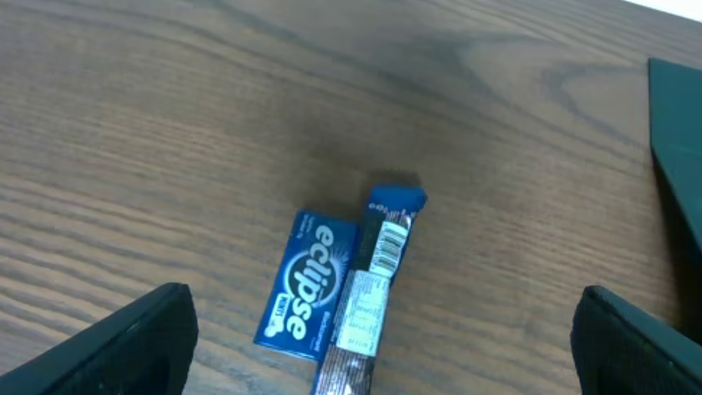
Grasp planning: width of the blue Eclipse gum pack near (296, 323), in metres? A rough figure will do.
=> 0.04 m
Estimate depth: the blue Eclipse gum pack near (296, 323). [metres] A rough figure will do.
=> 0.25 m
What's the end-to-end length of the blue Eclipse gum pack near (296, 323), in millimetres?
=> 74 mm
